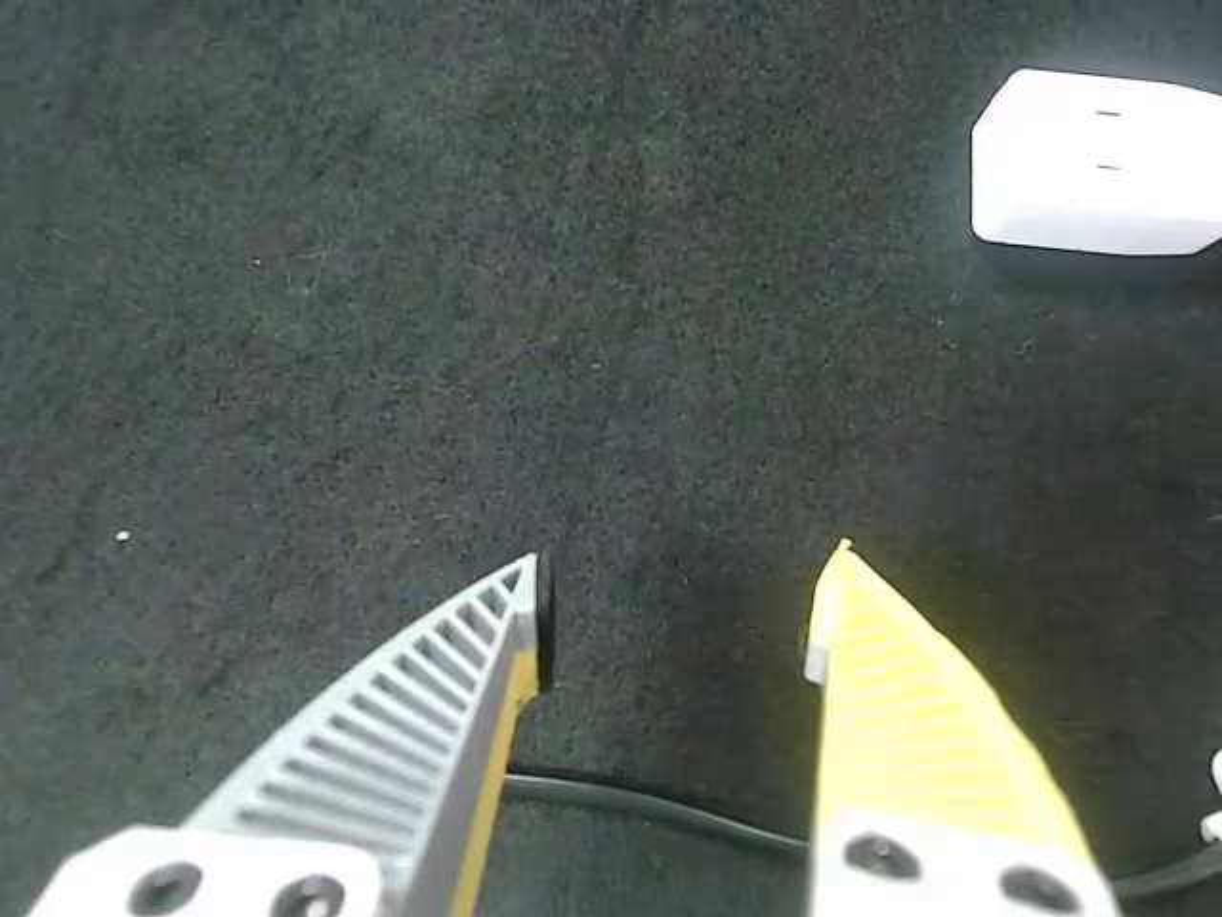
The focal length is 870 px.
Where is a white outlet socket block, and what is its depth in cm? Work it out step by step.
Position in the image: (1089, 163)
Edge pixels: (1090, 250), (1107, 79)
Apparent size = sqrt((1107 - 1090)^2 + (250 - 79)^2) = 172 px
Actual size ≈ 3.3 cm
Distance from the camera = focal length * actual size / apparent size = 870 * 3.3 / 172 = 16.7 cm
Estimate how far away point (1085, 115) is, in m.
0.168
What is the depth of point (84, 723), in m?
0.167
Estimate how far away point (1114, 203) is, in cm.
16.8
